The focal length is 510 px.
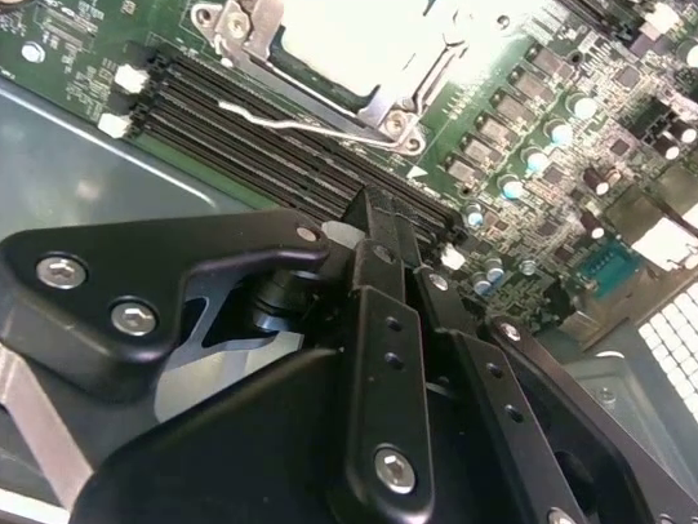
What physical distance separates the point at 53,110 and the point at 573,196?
0.221m

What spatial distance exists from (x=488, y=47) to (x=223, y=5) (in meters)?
0.098

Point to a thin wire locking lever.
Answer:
(288, 123)

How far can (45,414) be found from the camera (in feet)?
0.213

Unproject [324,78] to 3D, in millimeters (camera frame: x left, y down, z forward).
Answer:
(9, -70, 192)

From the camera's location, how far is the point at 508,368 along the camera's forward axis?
9.7 cm

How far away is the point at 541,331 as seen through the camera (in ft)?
0.861

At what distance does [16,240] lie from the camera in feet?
0.231

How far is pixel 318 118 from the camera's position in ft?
0.676

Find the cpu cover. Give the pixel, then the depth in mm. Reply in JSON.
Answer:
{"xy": [248, 18], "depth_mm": 180}

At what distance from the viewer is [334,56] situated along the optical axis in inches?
7.25

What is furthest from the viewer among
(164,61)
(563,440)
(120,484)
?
(164,61)

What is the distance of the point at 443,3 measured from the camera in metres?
0.174

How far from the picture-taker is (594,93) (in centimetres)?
19.8

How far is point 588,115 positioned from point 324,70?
102mm

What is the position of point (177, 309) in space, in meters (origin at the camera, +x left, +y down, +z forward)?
(0.025, 0.007, 0.075)

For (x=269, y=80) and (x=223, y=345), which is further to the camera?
(x=269, y=80)

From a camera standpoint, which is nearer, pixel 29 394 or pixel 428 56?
pixel 29 394

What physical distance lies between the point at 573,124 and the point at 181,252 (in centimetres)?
17.6
